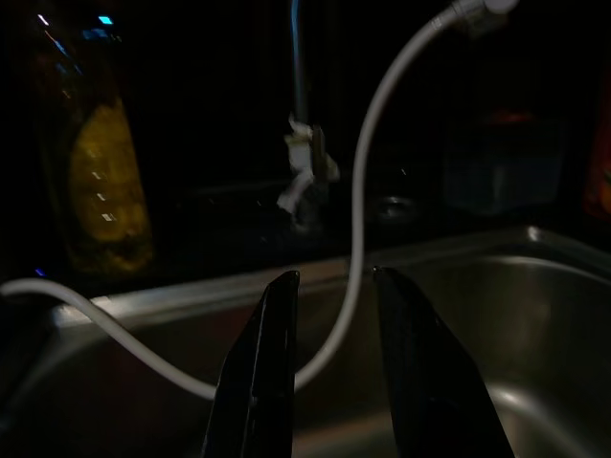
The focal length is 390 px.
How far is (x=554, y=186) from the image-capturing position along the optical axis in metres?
0.49

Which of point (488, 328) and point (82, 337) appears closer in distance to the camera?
point (82, 337)

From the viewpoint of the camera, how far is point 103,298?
35.8cm

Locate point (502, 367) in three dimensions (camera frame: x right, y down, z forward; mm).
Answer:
(235, 166, 459)

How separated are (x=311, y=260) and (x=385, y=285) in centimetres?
31.3

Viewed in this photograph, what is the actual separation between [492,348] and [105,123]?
48.6 centimetres

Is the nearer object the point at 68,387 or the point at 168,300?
the point at 68,387

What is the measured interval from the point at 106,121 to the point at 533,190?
1.621 feet

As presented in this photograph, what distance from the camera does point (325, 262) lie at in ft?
1.35

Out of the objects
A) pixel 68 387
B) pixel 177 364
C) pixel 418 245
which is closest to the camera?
pixel 68 387

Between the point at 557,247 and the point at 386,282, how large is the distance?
0.43 m

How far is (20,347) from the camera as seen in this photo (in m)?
0.30

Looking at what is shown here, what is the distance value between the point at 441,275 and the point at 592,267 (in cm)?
14.9

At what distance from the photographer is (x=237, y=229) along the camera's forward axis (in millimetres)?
460

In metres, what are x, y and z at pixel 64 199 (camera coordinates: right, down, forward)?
(-0.235, -0.029, 0.371)

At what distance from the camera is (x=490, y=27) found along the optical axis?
1.036 ft

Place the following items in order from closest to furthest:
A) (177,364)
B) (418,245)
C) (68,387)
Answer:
(68,387), (177,364), (418,245)

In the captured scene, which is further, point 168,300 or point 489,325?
point 489,325

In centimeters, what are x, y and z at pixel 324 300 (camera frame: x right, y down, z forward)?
(1.9, 7.5, 40.3)

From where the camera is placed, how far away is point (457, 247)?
17.56 inches

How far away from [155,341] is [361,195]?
9.48 inches

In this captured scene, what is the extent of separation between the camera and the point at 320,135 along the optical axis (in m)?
0.37

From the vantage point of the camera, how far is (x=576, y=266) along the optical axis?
1.308ft
